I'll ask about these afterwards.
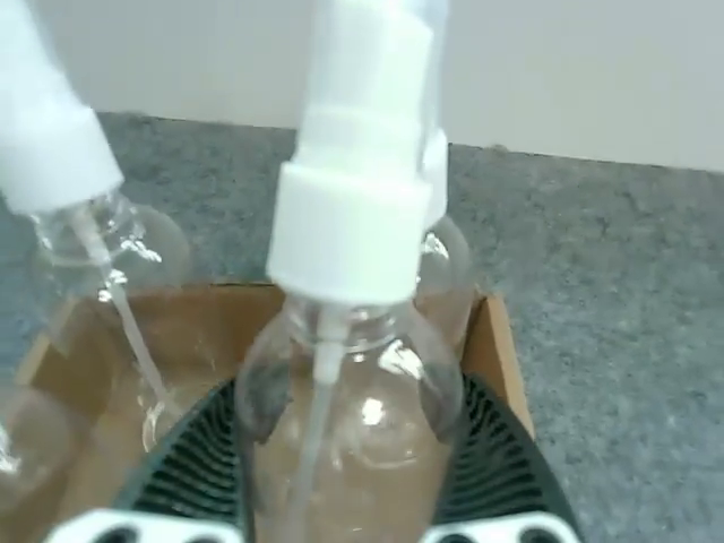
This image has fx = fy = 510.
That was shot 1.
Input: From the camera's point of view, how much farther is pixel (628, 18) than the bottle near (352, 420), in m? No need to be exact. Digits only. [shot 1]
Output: 0.18
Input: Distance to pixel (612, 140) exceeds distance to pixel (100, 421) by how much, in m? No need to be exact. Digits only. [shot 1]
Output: 0.12
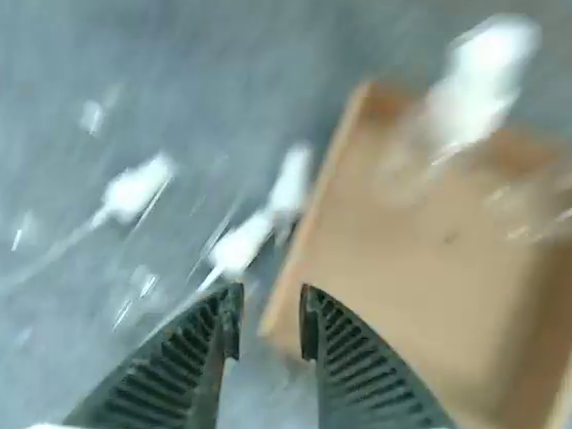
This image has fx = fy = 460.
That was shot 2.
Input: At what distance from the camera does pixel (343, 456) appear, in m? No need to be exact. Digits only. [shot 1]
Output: 0.08
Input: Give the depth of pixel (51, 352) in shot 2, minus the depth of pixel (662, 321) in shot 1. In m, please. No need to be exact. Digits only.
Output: 0.06
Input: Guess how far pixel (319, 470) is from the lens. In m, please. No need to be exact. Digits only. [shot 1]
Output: 0.08
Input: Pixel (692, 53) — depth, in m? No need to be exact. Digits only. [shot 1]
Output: 0.27
